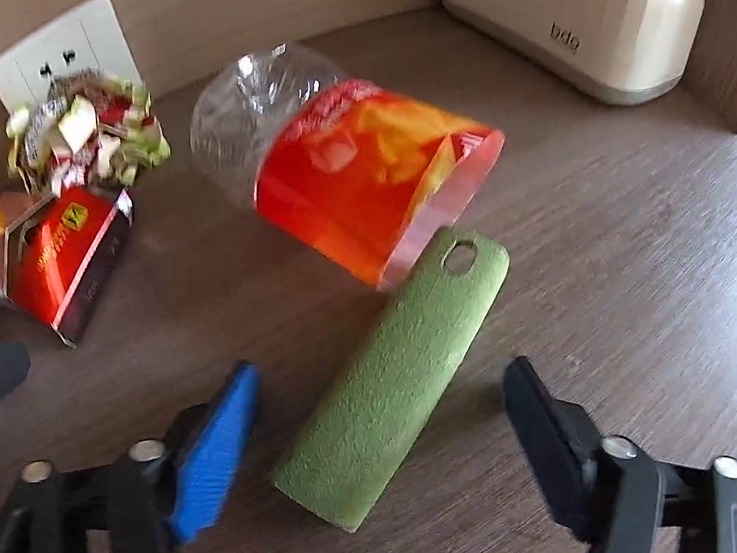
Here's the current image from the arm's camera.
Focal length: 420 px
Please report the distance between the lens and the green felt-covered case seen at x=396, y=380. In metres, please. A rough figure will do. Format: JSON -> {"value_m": 0.10}
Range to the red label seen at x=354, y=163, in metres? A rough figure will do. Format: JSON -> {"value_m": 0.12}
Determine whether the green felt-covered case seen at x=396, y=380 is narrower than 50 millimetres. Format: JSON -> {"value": true}
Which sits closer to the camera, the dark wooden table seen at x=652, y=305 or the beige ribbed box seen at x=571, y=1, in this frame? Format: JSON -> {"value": "dark wooden table"}
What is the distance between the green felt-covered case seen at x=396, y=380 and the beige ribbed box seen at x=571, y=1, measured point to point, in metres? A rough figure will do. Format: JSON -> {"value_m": 0.21}
